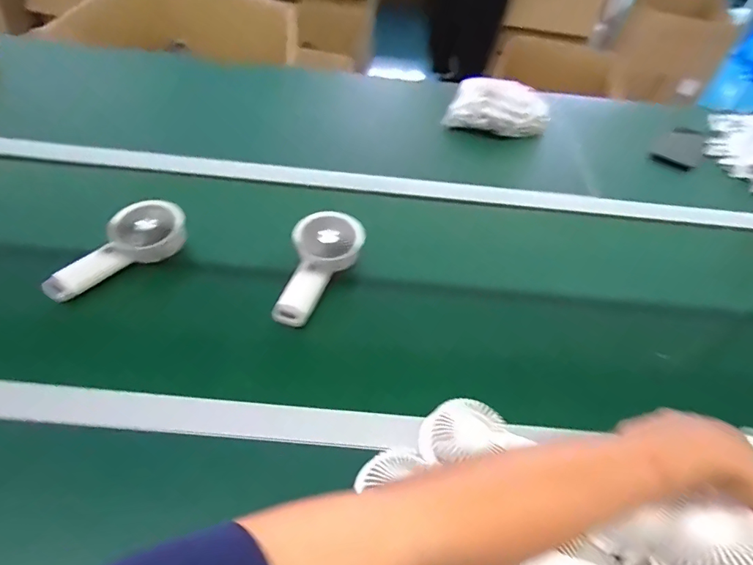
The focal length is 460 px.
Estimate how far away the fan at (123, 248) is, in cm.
61.8
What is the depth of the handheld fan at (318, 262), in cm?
61.1
